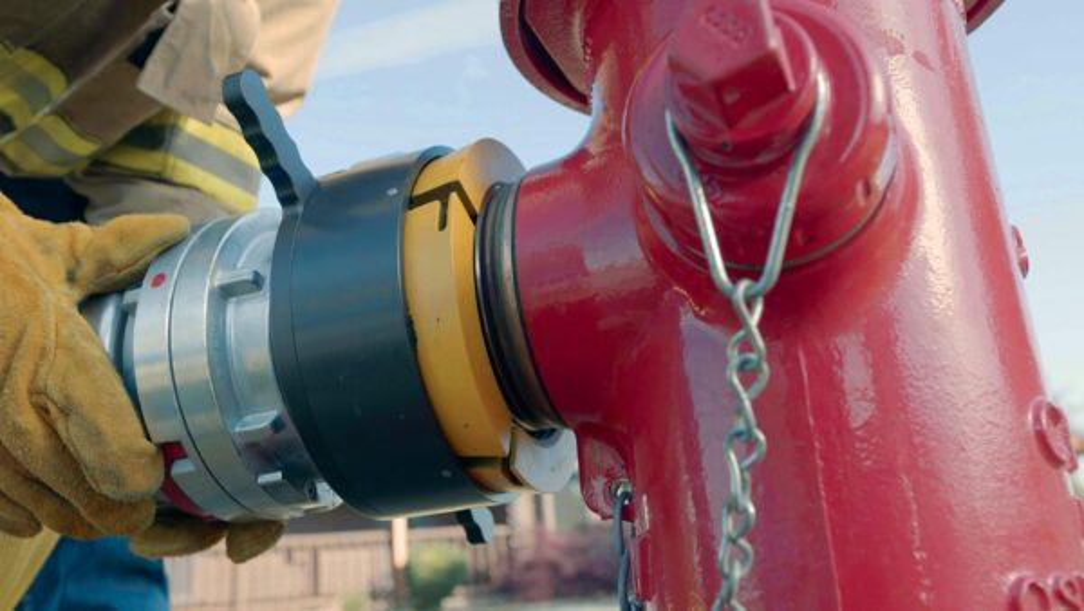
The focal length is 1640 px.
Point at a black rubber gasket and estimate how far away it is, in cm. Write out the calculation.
Pixel: (508, 315)
Opposite edges: (490, 188), (532, 432)
Apparent span = √((532 − 490)² + (432 − 188)²) = 248 px
True span ≈ 11.9 cm
Distance from the camera = focal length × true span ÷ apparent span = 1640 × 11.9 ÷ 248 = 78.7 cm
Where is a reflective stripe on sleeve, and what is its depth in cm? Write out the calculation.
Pixel: (190, 158)
Opposite edges: (120, 141), (259, 176)
Apparent span = √((259 − 120)² + (176 − 141)²) = 143 px
True span ≈ 12.1 cm
Distance from the camera = focal length × true span ÷ apparent span = 1640 × 12.1 ÷ 143 = 138.8 cm
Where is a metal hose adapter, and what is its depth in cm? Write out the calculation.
Pixel: (331, 344)
Opposite edges: (85, 304), (570, 434)
Apparent span = √((570 − 85)² + (434 − 304)²) = 502 px
True span ≈ 25.0 cm
Distance from the camera = focal length × true span ÷ apparent span = 1640 × 25.0 ÷ 502 = 81.7 cm
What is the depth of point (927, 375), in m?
0.690
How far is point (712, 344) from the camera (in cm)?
71.5
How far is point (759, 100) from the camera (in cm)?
64.5
